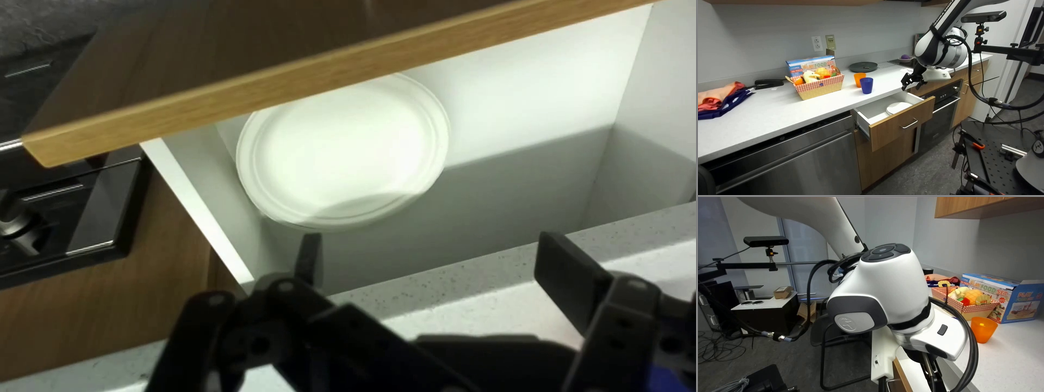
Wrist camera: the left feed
Prompt: camera to the white plate at (x=348, y=153) distance pls
Response: 35.0 centimeters

Prompt: camera to the surface at (x=219, y=196) distance pls
Response: 29.6 centimeters

Prompt: camera to the surface at (x=446, y=236) distance pls
Response: 46.8 centimeters

Prompt: camera to the surface at (x=310, y=269) distance pls
Response: 12.7 centimeters

Prompt: camera to the surface at (x=590, y=214) distance pls
Response: 48.1 centimeters

Prompt: camera to the surface at (x=199, y=20) distance pls
Response: 24.2 centimeters

